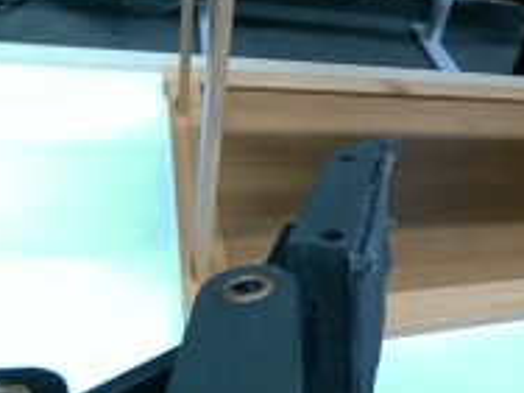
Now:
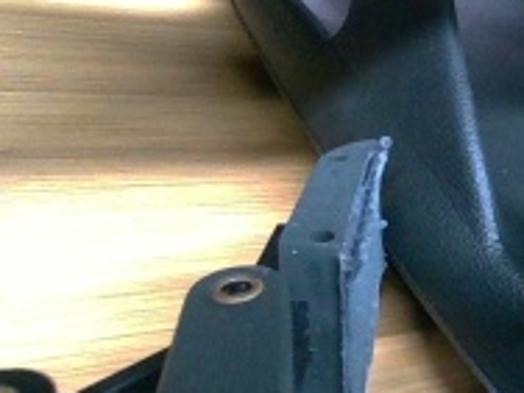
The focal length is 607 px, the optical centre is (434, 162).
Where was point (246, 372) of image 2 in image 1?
on the gripper
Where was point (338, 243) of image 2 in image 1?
moved
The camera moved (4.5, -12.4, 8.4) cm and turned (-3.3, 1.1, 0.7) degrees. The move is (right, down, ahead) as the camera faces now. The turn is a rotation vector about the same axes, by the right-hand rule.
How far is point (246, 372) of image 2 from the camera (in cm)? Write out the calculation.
In image 1: it moves with the camera, so can't triangulate
Depth ≈ 5.7 cm
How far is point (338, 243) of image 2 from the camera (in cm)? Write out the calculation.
In image 1: it moved, so can't triangulate
Depth ≈ 7.3 cm
